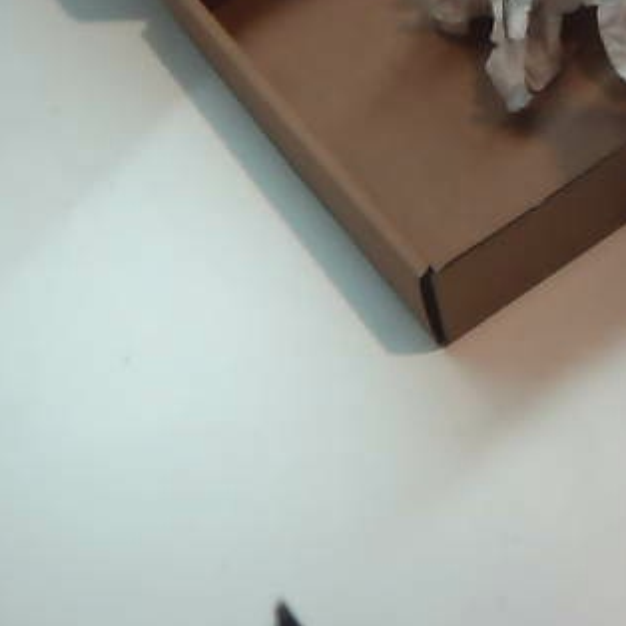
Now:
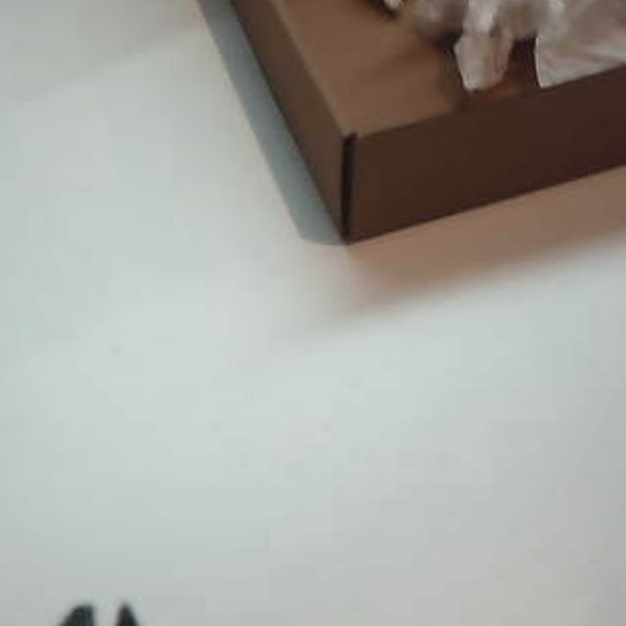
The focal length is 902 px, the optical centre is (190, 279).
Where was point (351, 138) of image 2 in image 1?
[427, 273]
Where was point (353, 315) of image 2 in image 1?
[482, 440]
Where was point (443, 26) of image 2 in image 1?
[468, 22]
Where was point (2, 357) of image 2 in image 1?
[102, 602]
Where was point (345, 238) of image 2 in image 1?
[441, 342]
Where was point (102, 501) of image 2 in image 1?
out of view
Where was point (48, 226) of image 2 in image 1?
[97, 417]
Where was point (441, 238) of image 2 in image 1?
[554, 305]
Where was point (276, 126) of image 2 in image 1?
[310, 209]
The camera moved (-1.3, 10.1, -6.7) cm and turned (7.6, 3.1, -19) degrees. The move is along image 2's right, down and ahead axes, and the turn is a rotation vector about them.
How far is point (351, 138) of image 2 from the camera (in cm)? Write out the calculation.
In image 1: (427, 273)
Lens distortion: small
Corrected for the turn = (427, 273) rotated by (-7.6, -3.1, 19) degrees = (348, 460)
Parallax in y = 460 − 138 = 322 px
Pixels from centre = 460 − 279 = 181 px
Depth = (focal length × move down − pixels from centre × move ahead) / parallax = (902 × 10.1 − 181 × (-6.7)) / 322 = (9110.2 − (-1212.7)) / 322 = 10322.9 / 322 = 32.1 cm
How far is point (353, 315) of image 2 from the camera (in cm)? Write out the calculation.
In image 1: (482, 440)
Lens distortion: small
Corrected for the turn = (482, 440) rotated by (-7.6, -3.1, 19) degrees = (351, 644)
Parallax in y = 644 − 315 = 329 px
Pixels from centre = 644 − 279 = 365 px
Depth = (focal length × move down − pixels from centre × move ahead) / parallax = (902 × 10.1 − 365 × (-6.7)) / 329 = (9110.2 − (-2445.5)) / 329 = 11555.7 / 329 = 35.1 cm
